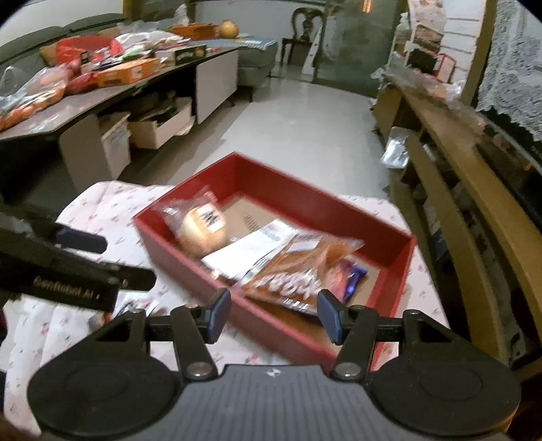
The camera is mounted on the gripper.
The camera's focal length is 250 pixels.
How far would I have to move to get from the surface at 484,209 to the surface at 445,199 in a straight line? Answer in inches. It's about 6.0 inches.
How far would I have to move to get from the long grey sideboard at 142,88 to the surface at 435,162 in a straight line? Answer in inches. It's about 31.1 inches.
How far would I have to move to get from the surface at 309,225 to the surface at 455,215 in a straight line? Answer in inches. It's about 11.9 inches.
